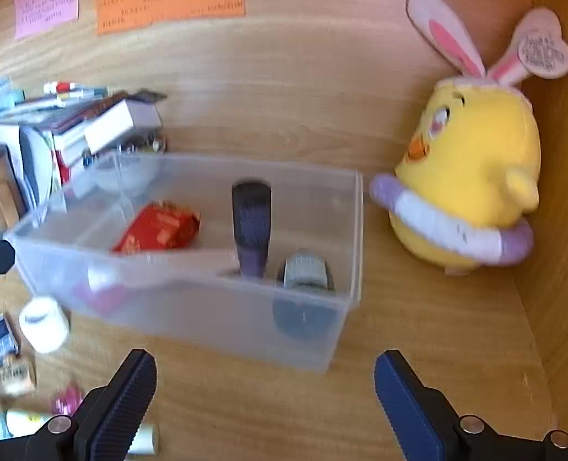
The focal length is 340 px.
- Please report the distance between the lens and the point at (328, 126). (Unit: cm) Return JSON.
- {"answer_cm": 39.0}
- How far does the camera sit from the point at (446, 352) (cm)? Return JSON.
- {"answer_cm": 22.4}
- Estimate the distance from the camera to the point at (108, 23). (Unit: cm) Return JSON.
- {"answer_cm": 35.1}
